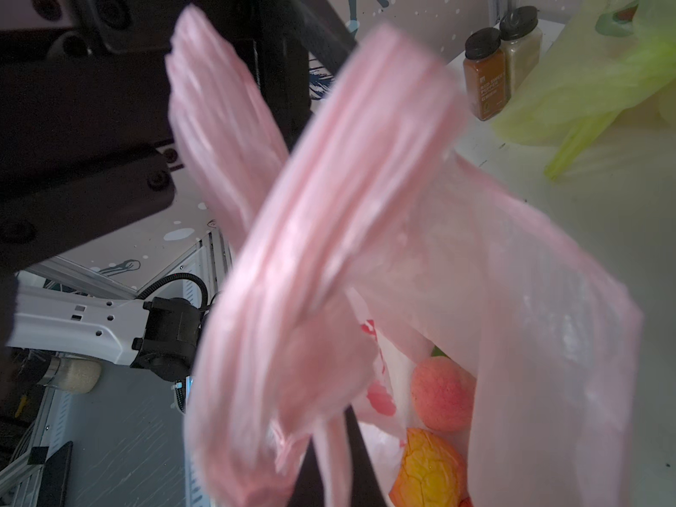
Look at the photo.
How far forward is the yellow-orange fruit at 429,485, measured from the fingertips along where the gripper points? 0.059 m
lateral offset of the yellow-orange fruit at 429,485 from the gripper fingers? Right by 0.072 m
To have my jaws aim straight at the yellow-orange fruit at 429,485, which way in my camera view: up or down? Down
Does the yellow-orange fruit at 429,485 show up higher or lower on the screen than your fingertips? Lower
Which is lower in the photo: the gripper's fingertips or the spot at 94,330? The gripper's fingertips
